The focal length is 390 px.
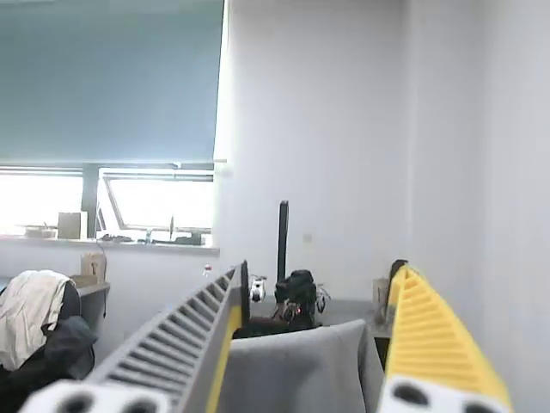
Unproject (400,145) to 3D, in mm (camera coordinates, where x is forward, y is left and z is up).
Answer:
(2043, -660, 319)

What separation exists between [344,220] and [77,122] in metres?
1.558

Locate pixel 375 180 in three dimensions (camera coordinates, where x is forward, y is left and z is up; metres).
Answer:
(2.056, -0.534, 0.140)

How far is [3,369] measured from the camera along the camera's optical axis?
4.716 ft

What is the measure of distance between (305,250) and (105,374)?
2.034m

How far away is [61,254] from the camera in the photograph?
2201 millimetres

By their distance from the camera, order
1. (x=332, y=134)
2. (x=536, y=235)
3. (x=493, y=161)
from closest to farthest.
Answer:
(x=536, y=235)
(x=493, y=161)
(x=332, y=134)

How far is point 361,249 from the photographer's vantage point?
205.9 centimetres

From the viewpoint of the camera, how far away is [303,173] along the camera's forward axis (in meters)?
2.097

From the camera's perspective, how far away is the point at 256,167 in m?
2.122

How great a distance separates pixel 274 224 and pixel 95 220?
1007 millimetres

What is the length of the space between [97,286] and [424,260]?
168.9 cm

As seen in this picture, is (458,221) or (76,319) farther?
(458,221)

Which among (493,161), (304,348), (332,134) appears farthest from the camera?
(332,134)

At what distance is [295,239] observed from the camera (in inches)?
82.57

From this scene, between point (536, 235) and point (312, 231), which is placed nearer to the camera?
point (536, 235)

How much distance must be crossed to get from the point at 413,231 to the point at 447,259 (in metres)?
0.203

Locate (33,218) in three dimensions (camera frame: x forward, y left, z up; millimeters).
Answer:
(2243, 1383, -71)

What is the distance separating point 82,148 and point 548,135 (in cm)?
218.8

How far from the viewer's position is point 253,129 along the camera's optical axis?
6.977 ft

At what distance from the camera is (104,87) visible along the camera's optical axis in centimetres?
214.6

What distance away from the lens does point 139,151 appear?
212.4cm
